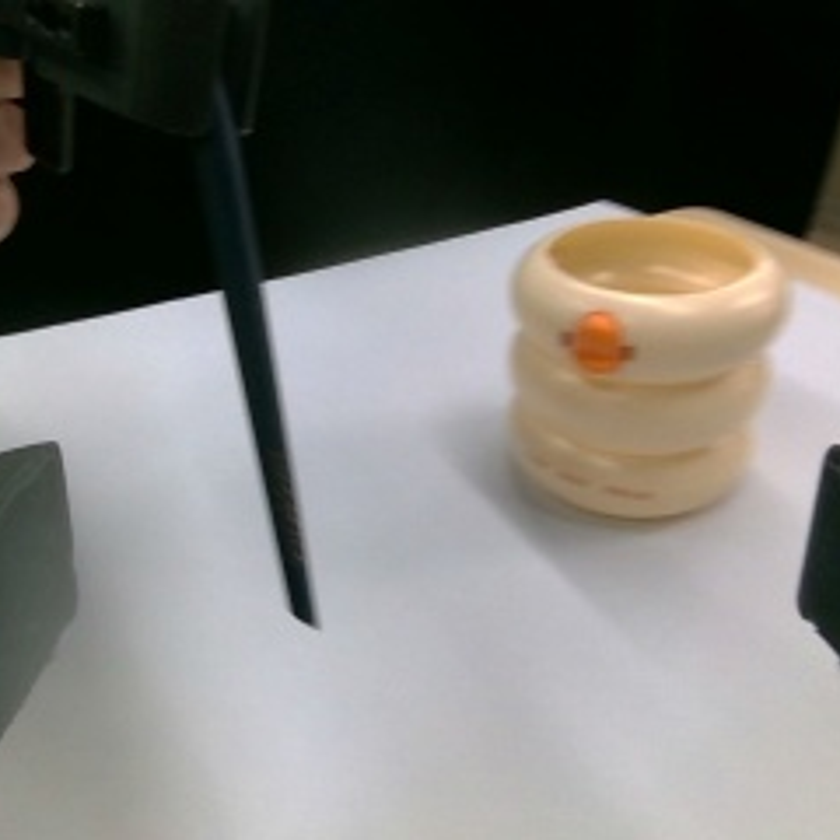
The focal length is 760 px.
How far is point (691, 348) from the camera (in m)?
0.26
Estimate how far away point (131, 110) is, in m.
0.12
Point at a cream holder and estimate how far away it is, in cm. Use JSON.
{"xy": [649, 358], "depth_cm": 26.4}
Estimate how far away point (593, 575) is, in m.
0.29
